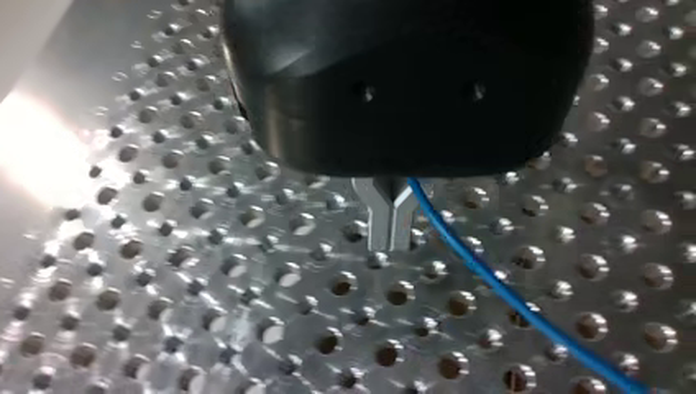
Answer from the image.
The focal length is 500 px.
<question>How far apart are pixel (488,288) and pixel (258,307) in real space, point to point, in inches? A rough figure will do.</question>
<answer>3 inches</answer>
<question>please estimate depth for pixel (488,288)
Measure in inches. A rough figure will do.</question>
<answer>7 inches</answer>
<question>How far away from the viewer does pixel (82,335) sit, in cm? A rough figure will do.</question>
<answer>17 centimetres</answer>
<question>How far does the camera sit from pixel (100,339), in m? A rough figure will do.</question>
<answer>0.17 metres</answer>
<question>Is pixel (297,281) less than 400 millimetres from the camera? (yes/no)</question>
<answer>yes</answer>
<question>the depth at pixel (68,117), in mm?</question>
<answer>220 millimetres</answer>
